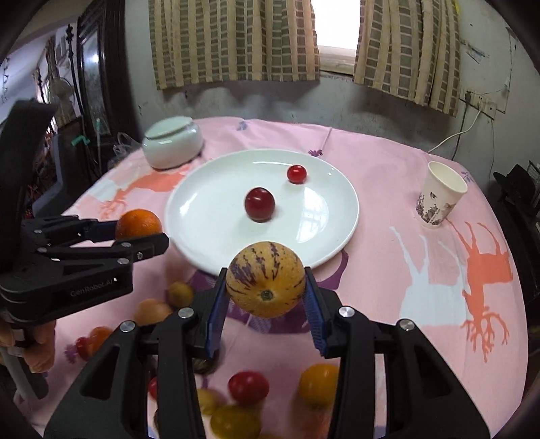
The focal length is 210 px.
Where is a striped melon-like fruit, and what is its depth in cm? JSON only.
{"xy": [265, 279], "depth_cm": 9.3}
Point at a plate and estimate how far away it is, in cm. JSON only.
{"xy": [314, 220], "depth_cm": 26.5}
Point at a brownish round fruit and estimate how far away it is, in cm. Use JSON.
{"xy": [135, 223], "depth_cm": 14.3}
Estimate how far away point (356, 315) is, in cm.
7.0
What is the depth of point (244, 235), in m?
0.255
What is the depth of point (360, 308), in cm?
18.2
